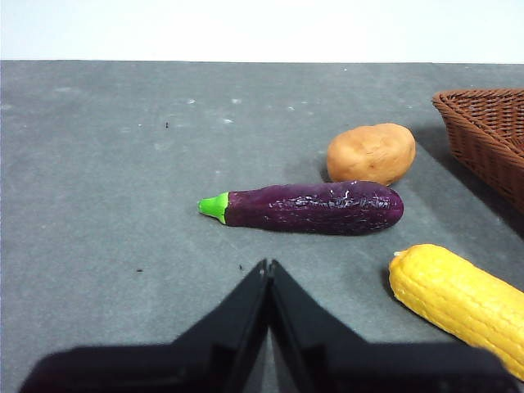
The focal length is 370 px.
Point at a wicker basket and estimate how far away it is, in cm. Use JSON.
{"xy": [488, 136], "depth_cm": 34.5}
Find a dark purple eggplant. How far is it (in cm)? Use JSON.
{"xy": [316, 207], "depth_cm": 29.5}
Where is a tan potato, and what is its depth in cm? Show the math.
Location: (370, 153)
Edge pixels: (327, 154), (416, 154)
Apparent size = 416 − 327 = 89 px
Actual size ≈ 8.7 cm
Distance from the camera = focal length × actual size ÷ apparent size = 370 × 8.7 ÷ 89 = 36.2 cm
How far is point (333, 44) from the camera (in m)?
0.724
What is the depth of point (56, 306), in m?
0.241
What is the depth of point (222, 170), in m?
0.387
